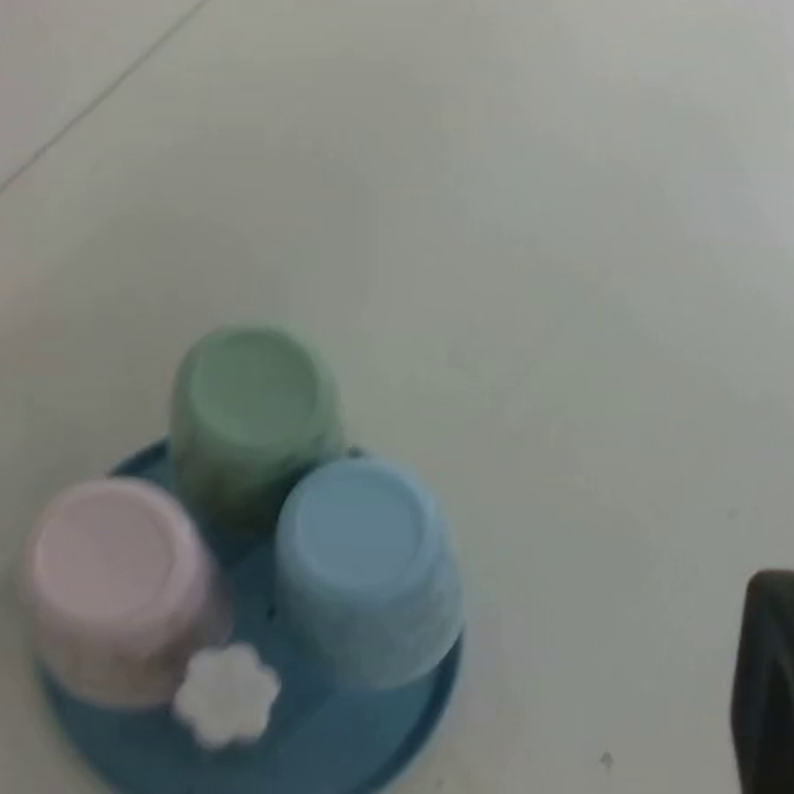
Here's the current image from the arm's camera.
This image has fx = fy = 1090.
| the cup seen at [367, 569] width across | 0.07 m. |
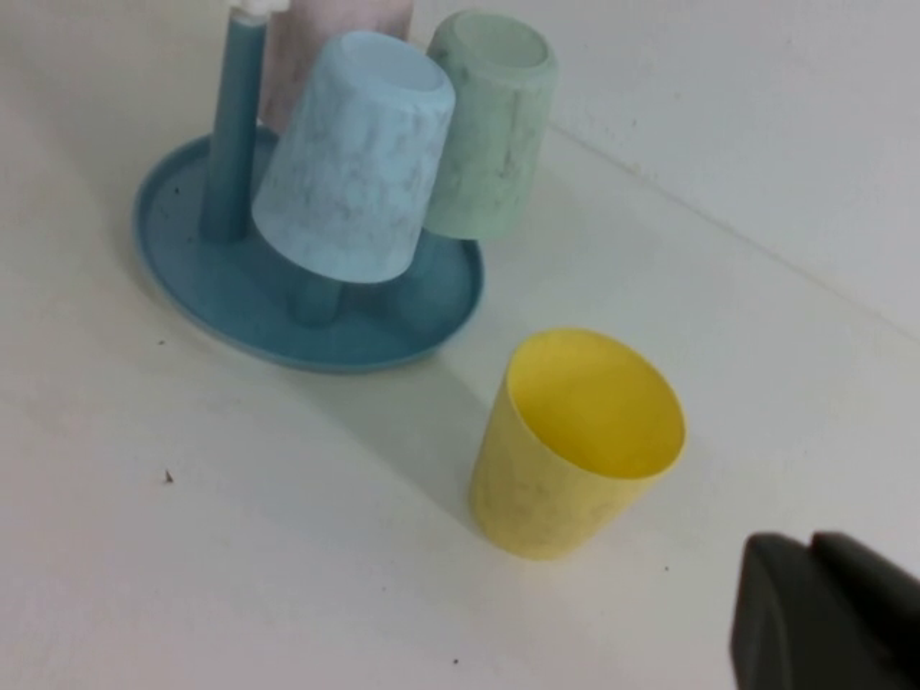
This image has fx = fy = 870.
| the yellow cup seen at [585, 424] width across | 0.07 m. |
